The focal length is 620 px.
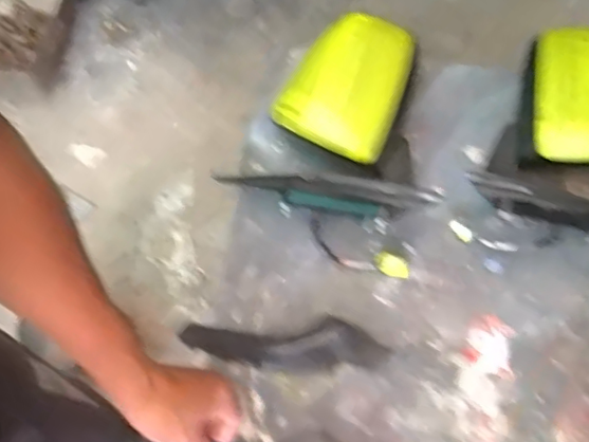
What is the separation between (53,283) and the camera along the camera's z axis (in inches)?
16.87

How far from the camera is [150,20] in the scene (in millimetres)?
1590

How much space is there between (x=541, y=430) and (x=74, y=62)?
4.526 ft

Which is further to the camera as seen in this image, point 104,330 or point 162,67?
point 162,67

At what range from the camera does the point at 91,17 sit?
1603 millimetres

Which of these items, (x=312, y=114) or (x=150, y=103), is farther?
(x=150, y=103)

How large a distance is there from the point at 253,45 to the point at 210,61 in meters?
0.111

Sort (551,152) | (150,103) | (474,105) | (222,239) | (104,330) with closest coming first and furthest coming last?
(104,330) < (551,152) < (474,105) < (222,239) < (150,103)

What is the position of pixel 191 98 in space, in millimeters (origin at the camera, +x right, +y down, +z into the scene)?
(-248, -296, 1505)

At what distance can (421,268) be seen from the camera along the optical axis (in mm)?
705

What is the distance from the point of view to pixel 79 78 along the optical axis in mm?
1554

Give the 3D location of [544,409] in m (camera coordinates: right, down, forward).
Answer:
(0.261, 0.197, 0.632)

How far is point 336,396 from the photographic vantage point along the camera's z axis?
64.6 centimetres

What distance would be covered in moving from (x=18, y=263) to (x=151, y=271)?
37.53 inches

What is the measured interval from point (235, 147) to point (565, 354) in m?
0.926

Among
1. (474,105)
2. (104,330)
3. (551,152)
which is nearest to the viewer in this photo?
(104,330)

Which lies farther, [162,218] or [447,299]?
[162,218]

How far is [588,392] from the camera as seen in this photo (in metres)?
0.636

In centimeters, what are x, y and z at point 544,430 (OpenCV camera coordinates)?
(25.7, 21.6, 62.3)

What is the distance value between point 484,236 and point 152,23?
1175 mm

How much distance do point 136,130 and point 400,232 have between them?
0.958m

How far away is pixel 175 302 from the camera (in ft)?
4.331

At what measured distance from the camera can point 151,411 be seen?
50.4cm
